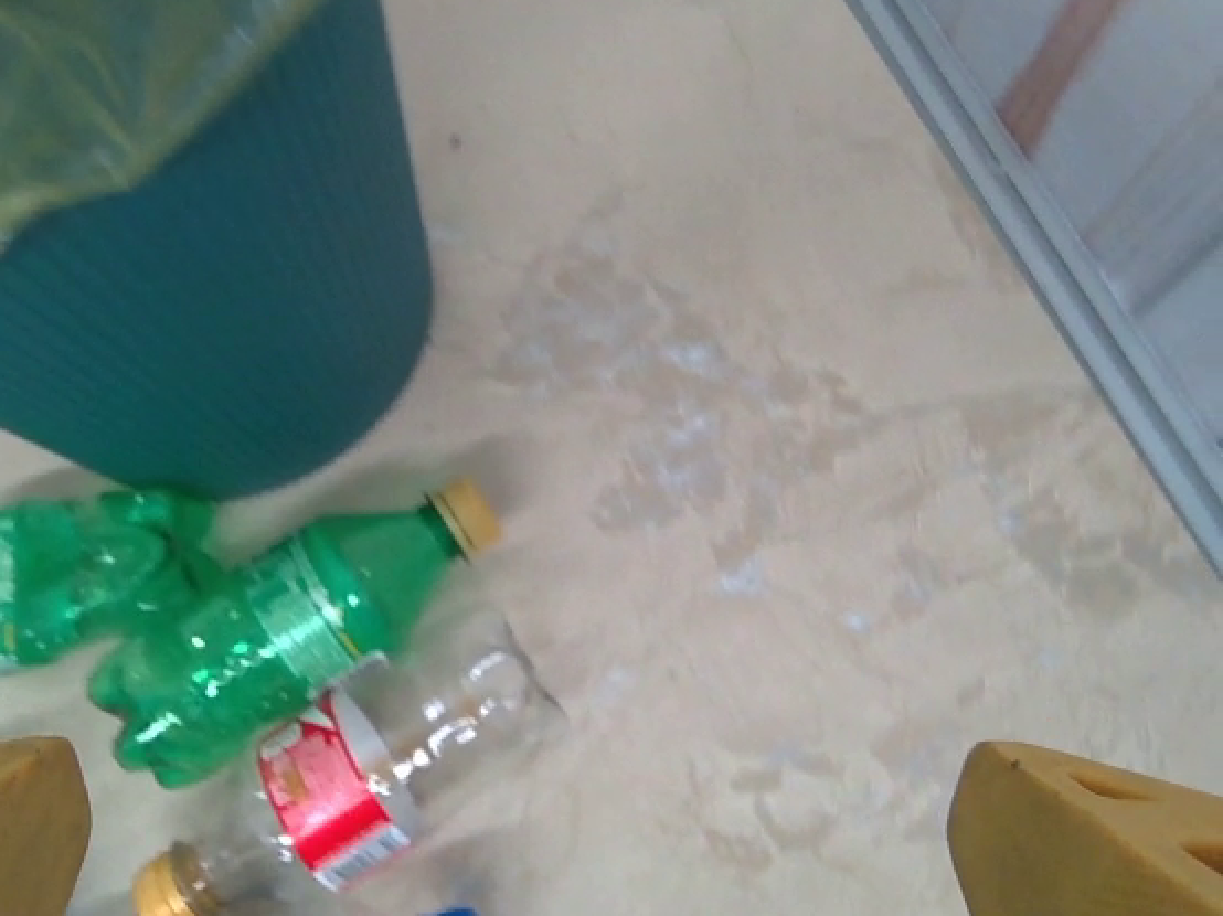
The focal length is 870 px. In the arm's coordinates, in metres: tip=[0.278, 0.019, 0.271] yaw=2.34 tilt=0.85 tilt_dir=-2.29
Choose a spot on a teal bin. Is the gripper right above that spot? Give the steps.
Teal bin: pixel (204, 329)
Spot straight below the gripper: (586, 803)
Gap right in the picture ≈ -0.105 m
Gap up in the picture ≈ 0.129 m
Picture right, in the arm's axes = (cos(yaw), sin(yaw)) = (cos(2.34), sin(2.34)) = (-0.696, 0.718)
Picture up, in the arm's axes = (-sin(yaw), cos(yaw)) = (-0.718, -0.696)
Move = gap right · picture right + gap up · picture up = -0.105 · (-0.696, 0.718) + 0.129 · (-0.718, -0.696) = (-0.020, -0.165) m
Goal = tip + move = (0.278, 0.019) + (-0.020, -0.165) = (0.258, -0.146) m
Length of the move = √((-0.020)² + (-0.165)²) = 0.166 m
Lined up (within 0.02 m)? 0.166 ≥ 0.02, so no
